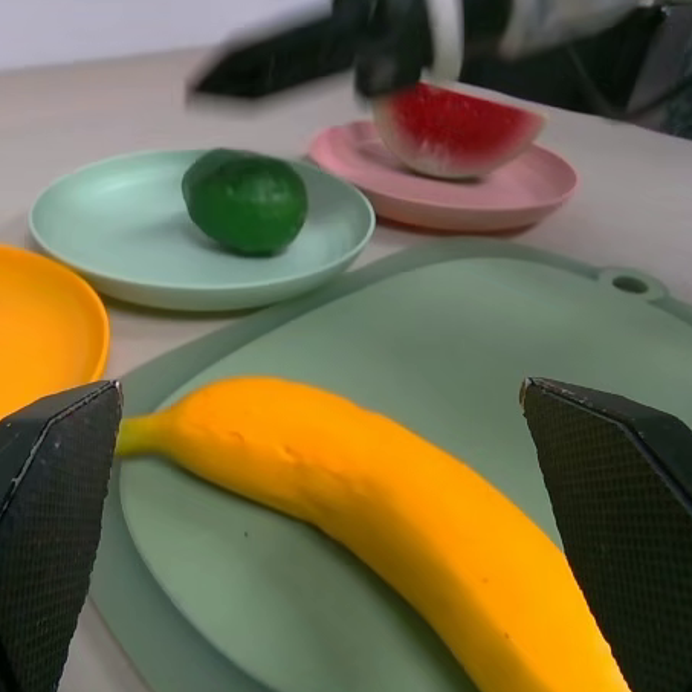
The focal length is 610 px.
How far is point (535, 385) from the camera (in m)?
0.10
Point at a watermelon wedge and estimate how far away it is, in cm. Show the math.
Location: (449, 135)
Edges: (374, 116), (519, 152)
Size in pixels = sqrt((519 - 374)**2 + (152 - 116)**2) = 149 px
Actual size ~ 10.9 cm
Depth = focal length * actual size / size in pixels = 610 * 10.9 / 149 = 44.6 cm
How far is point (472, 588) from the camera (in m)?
0.14
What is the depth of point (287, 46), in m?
0.24
